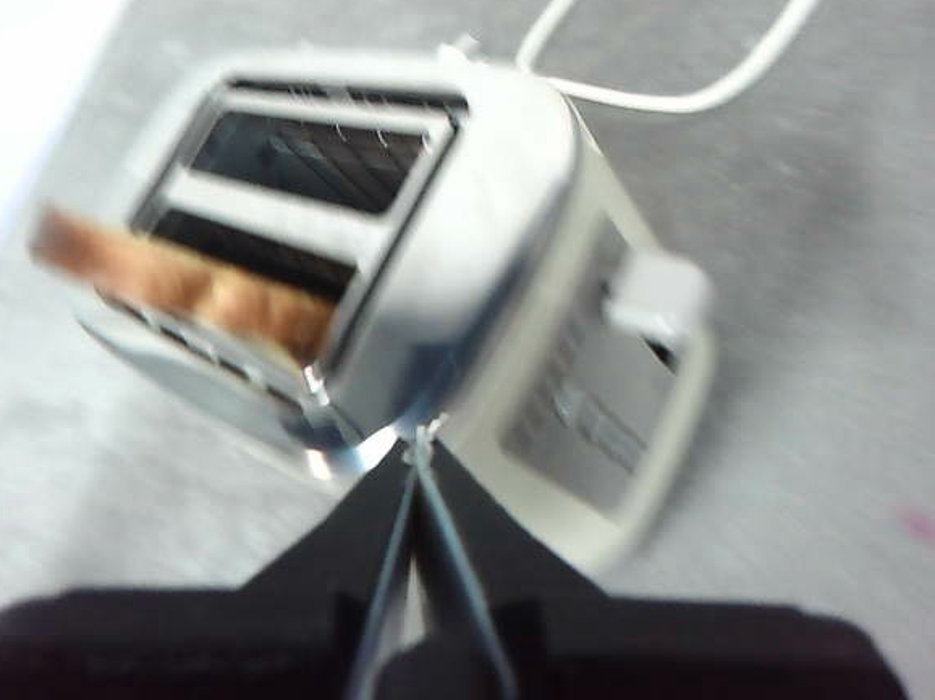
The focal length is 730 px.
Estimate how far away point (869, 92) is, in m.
0.363
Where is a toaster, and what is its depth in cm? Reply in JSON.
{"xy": [516, 320], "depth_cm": 21.1}
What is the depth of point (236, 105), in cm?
32.7
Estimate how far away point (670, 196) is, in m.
0.397
